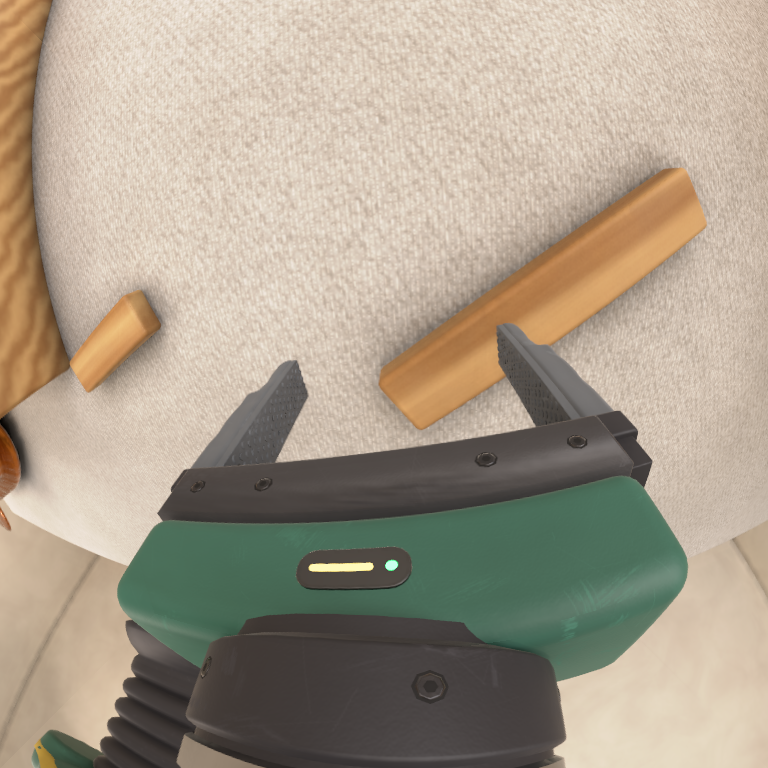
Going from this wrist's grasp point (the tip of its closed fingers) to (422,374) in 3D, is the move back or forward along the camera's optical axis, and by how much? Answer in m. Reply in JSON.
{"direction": "forward", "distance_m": 0.033}

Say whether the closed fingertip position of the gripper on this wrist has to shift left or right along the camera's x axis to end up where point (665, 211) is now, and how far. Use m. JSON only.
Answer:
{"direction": "right", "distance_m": 0.181}

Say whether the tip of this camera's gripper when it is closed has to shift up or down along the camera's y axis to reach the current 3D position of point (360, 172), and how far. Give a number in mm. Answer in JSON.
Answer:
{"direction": "up", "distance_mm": 122}

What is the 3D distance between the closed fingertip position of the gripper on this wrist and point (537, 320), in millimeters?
94

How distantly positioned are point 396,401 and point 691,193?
0.878ft

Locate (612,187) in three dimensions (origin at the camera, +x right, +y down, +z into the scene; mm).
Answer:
(161, -138, 173)

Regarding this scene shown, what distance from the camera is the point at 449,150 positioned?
0.18 meters

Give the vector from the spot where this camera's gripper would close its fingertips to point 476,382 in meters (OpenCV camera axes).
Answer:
(0.053, 0.011, 0.033)

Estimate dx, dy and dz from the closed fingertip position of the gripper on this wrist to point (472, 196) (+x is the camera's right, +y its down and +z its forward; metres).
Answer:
(0.049, -0.107, 0.004)

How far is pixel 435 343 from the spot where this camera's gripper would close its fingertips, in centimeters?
3.7

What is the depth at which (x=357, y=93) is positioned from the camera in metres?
0.16

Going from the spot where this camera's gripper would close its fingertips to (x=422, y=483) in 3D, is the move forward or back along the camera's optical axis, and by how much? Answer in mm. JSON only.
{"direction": "back", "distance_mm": 120}

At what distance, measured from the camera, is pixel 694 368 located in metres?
0.23

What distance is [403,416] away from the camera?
266 millimetres

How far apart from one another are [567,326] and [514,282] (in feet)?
0.15

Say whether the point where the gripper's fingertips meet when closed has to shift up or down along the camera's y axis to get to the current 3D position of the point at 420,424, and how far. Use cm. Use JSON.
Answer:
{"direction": "down", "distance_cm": 4.1}

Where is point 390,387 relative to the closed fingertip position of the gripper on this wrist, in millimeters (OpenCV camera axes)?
(-3, 15, 39)

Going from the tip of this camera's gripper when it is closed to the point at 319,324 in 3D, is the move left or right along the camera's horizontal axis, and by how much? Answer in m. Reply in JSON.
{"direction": "left", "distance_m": 0.053}

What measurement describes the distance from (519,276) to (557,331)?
0.04 metres

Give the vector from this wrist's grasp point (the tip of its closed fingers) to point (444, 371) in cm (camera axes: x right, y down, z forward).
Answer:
(3.1, 0.4, 3.1)
